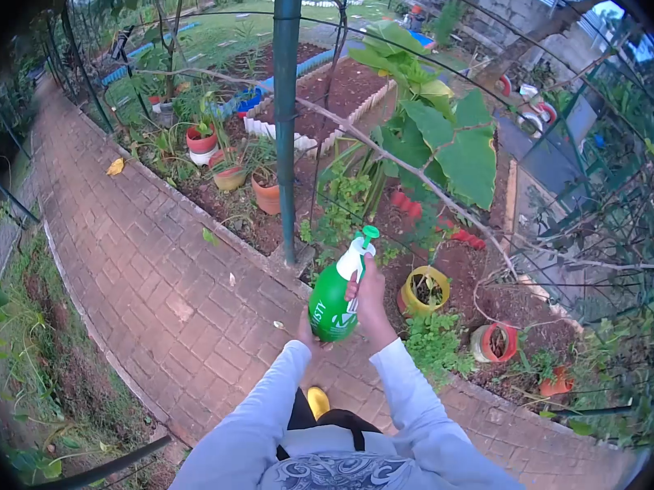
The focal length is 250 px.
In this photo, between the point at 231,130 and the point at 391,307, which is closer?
the point at 391,307

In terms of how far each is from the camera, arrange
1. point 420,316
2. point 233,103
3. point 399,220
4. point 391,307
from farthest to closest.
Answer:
point 233,103 > point 399,220 > point 391,307 > point 420,316

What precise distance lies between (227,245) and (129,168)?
1.375 meters

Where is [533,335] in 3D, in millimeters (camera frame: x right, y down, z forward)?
(1616, 695, 1370)

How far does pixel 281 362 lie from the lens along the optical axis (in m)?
0.437

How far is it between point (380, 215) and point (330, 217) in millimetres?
836

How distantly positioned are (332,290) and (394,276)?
1074 mm

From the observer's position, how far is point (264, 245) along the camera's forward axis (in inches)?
58.03

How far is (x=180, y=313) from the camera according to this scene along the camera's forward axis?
1.211 metres

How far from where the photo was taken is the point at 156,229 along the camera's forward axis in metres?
1.392

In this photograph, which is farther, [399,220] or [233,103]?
[233,103]

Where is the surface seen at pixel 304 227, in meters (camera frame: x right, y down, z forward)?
(-0.083, -0.063, 0.909)

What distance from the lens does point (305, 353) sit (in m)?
0.469

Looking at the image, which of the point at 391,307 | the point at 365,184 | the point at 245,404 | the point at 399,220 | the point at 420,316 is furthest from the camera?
the point at 399,220

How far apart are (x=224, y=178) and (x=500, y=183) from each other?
242.4cm

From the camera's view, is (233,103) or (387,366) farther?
(233,103)

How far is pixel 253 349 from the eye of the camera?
3.864 ft

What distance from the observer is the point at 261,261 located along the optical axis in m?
1.399

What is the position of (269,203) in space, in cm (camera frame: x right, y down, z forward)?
(-38.2, -27.4, 161.4)

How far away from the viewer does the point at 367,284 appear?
1.367ft

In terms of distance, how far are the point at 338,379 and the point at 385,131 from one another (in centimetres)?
118.8

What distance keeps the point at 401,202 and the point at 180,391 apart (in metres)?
1.837

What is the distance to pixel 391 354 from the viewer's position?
365 mm
